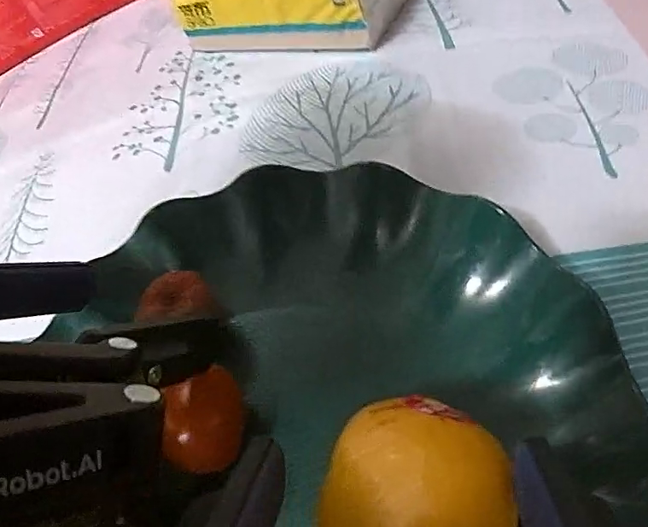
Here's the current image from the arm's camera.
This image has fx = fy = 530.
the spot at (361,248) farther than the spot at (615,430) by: 7 cm
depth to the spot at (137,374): 12 cm
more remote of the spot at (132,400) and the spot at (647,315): the spot at (647,315)
